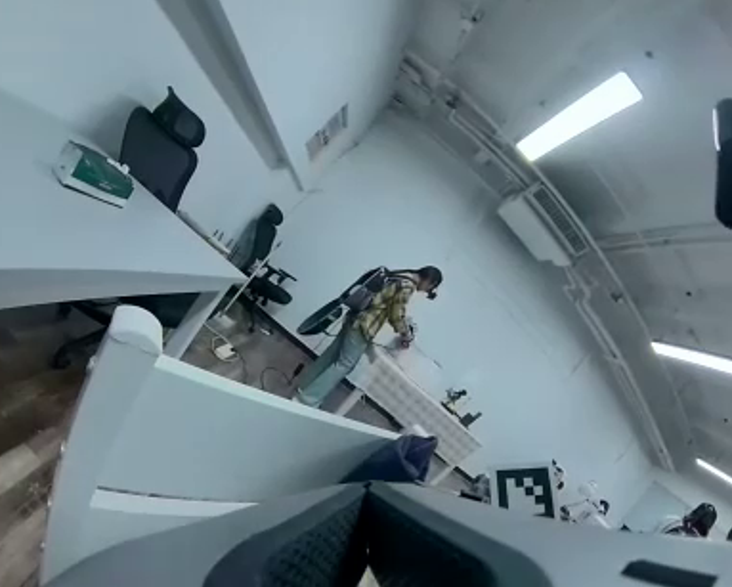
nearer to lens (the spot at pixel x=243, y=452 / the spot at pixel x=616, y=417): the spot at pixel x=243, y=452
camera-nearest of the cloth at x=398, y=457 and the spot at pixel x=289, y=442: the spot at pixel x=289, y=442
distance between the spot at pixel x=348, y=337 and the spot at pixel x=220, y=268: 4 feet
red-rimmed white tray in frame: no
